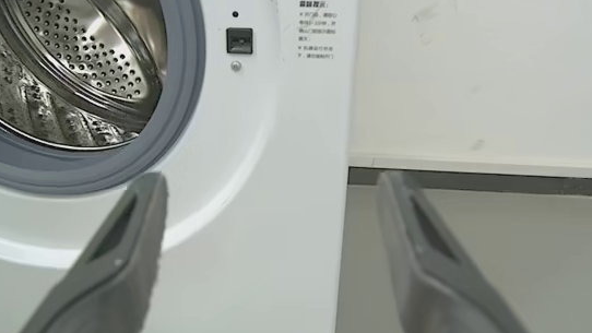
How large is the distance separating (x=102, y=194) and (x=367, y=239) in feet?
1.895

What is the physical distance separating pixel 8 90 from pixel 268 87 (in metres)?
0.522

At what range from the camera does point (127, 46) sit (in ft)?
2.816

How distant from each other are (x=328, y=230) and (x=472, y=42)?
2.121ft

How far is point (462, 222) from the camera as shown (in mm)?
1068

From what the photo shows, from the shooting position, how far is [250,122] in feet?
1.602

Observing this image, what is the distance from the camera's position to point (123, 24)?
841 mm

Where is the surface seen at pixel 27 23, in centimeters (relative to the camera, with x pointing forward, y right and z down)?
(85.0, -44.0, -23.4)

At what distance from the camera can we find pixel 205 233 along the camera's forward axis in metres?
0.533

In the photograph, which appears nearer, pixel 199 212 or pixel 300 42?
pixel 300 42

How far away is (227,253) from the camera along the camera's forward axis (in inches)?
21.43

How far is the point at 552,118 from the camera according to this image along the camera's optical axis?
3.532 feet

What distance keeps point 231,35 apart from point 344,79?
0.103 m

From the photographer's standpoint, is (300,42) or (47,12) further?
(47,12)

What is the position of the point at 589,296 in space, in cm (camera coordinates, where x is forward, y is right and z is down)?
(89.1, 46.7, 20.8)

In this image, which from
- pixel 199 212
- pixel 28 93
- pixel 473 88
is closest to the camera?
pixel 199 212

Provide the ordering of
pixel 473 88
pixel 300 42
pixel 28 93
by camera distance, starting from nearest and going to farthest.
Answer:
pixel 300 42 → pixel 28 93 → pixel 473 88

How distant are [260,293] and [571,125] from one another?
31.42 inches

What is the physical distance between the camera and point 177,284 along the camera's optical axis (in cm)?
57.0

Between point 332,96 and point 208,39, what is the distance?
0.384 feet

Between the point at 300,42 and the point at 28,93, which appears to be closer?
the point at 300,42

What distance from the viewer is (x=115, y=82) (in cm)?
88.9

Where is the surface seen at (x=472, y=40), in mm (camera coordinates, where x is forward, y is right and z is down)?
(1014, 322, -232)
